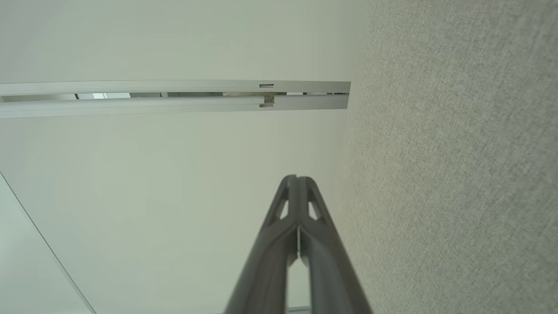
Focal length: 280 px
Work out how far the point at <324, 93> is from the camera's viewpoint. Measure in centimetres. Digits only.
49.4
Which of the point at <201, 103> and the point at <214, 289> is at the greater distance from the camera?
point at <214, 289>
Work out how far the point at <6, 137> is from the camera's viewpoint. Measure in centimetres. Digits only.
48.9
